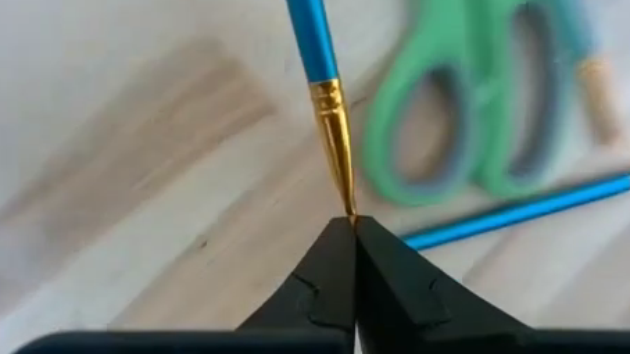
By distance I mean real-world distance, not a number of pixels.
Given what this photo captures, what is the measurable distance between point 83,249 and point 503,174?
0.436 ft

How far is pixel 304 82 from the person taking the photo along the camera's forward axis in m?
0.12

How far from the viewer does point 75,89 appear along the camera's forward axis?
0.11 meters

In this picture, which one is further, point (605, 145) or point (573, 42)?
point (605, 145)

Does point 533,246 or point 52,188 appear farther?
point 533,246

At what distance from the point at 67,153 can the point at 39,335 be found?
55 millimetres

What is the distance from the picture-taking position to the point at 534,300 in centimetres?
18.9

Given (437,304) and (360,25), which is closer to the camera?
(437,304)

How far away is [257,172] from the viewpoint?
0.13 metres

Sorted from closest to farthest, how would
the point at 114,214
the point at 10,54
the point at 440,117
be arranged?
the point at 10,54 < the point at 114,214 < the point at 440,117

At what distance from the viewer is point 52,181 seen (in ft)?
0.37

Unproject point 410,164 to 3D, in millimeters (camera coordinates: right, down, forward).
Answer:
(30, -4, 145)

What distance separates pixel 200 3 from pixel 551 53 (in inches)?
4.43

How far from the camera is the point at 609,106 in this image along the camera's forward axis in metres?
0.17

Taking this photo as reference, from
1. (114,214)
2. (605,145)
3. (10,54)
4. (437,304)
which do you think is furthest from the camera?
(605,145)

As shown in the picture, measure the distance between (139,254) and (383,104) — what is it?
82 mm

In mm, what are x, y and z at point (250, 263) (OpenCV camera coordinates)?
(-20, 26, 140)

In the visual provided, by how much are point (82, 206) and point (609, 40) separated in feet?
0.58

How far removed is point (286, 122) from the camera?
12.8cm

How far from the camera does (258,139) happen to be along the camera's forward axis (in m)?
0.13

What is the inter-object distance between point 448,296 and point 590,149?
0.14 m

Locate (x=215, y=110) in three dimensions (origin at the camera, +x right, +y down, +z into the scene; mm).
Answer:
(-27, -18, 120)

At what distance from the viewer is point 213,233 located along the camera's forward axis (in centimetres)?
13.3
